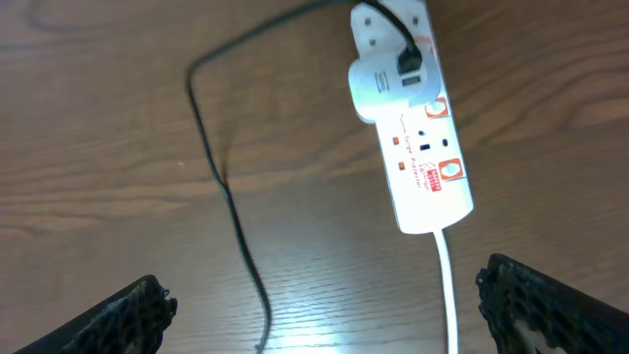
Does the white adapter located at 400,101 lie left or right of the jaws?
Right.
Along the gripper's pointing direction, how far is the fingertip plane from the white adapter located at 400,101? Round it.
17 cm.
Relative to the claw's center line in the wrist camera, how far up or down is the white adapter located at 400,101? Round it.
2 cm up.
